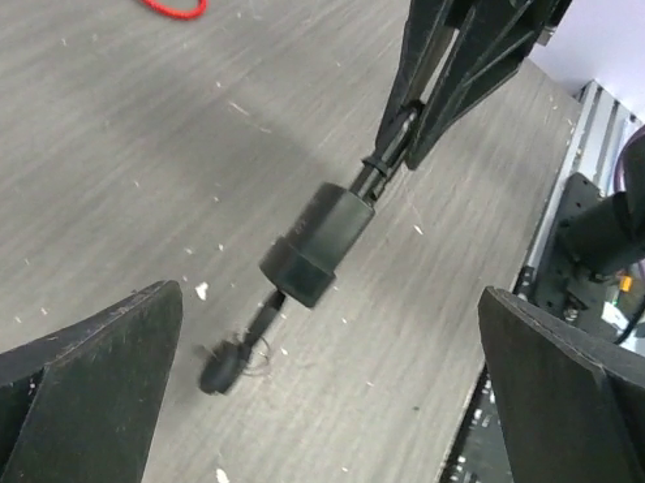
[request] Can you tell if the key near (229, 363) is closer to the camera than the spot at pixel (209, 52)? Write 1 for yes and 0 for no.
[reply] 1
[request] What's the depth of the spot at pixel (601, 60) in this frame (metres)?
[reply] Along the camera's viewing axis, the spot at pixel (601, 60) is 0.654 m out.
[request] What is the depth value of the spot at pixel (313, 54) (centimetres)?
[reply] The spot at pixel (313, 54) is at a depth of 45.7 cm.
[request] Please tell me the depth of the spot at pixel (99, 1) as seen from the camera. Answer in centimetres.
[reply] In this image, the depth of the spot at pixel (99, 1) is roughly 38.2 cm.
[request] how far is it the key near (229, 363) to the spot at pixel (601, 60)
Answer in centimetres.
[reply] distance from the key near (229, 363) to the spot at pixel (601, 60) is roughly 65.8 cm
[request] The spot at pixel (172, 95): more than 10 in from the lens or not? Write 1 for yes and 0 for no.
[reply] 1
